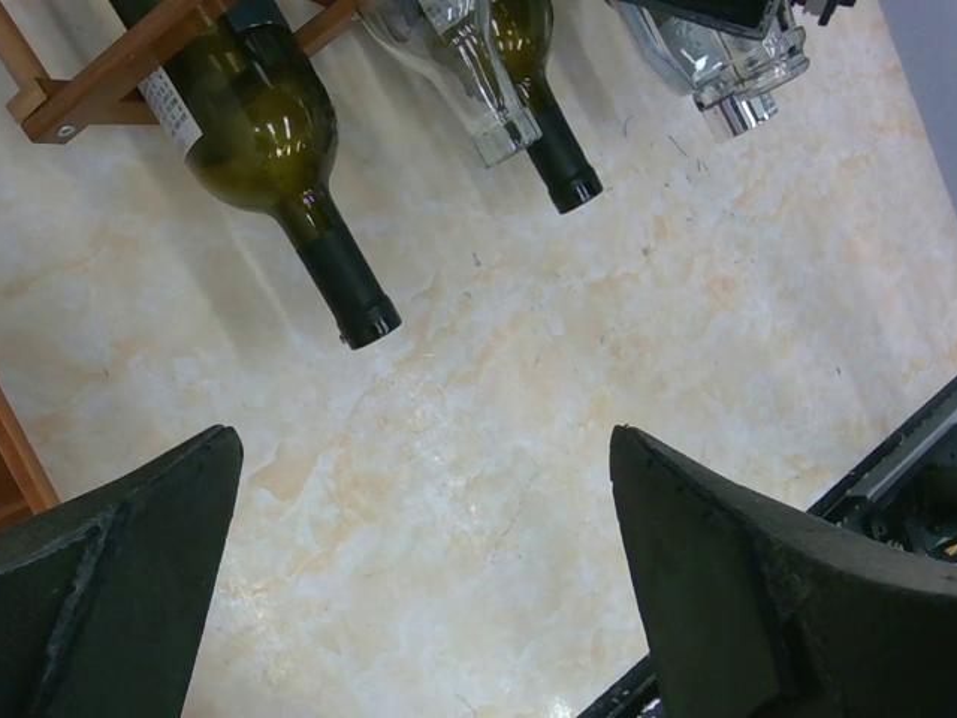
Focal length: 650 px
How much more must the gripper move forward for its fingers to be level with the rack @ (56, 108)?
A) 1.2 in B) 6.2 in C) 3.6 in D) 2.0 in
B
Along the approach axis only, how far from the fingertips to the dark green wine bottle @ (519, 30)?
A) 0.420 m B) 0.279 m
B
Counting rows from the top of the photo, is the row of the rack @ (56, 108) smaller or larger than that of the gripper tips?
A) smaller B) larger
A
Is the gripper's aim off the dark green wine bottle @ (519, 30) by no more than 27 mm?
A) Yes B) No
B
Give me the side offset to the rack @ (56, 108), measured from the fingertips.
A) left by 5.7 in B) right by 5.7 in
A
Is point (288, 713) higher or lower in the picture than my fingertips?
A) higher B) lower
B
